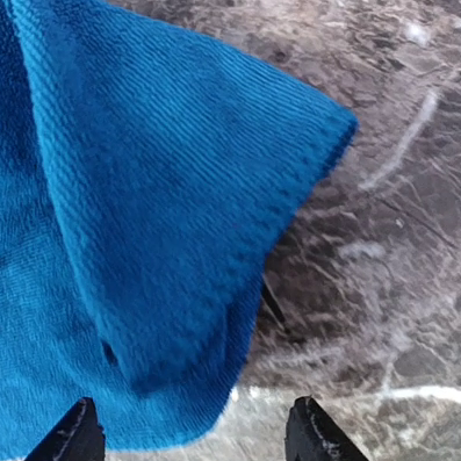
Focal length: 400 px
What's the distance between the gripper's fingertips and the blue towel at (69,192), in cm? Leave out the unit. 6.4
